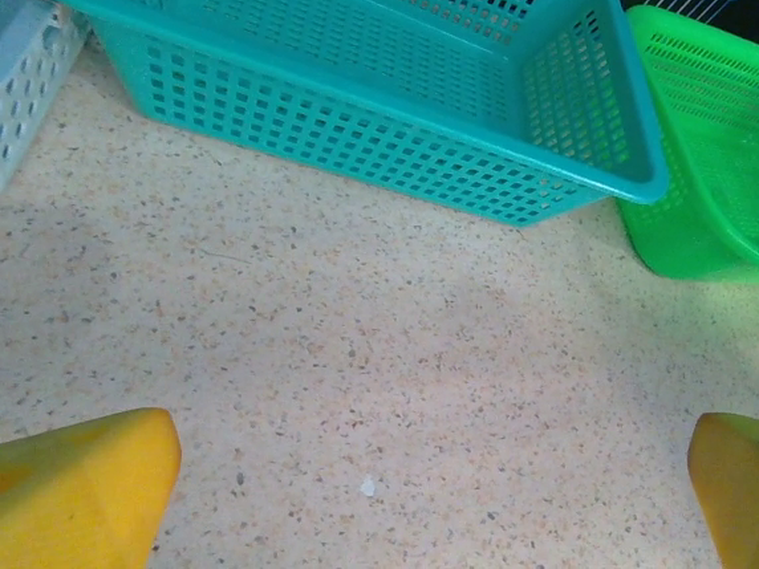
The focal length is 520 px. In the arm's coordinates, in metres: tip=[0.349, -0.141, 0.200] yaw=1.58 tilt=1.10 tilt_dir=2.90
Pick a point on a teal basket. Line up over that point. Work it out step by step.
Teal basket: pixel (458, 70)
Spot straight below the gripper: (254, 522)
Error right in the image ~ 0.108 m
Error up in the image ~ 0.355 m
Image right, in the arm's axes = (cos(yaw), sin(yaw)) = (cos(1.58), sin(1.58)) = (-0.009, 1.000)
Image up, in the arm's axes = (-sin(yaw), cos(yaw)) = (-1.000, -0.009)
Move = error right * image right + error up * image up = 0.108 * (-0.009, 1.000) + 0.355 * (-1.000, -0.009) = (-0.356, 0.105) m
New position = tip + move = (0.349, -0.141) + (-0.356, 0.105) = (-0.007, -0.036) m
Distance to move = sqrt((-0.356)**2 + 0.105**2) = 0.371 m
Lined up to begin with (within 0.02 m)? 0.371 >= 0.02, so no
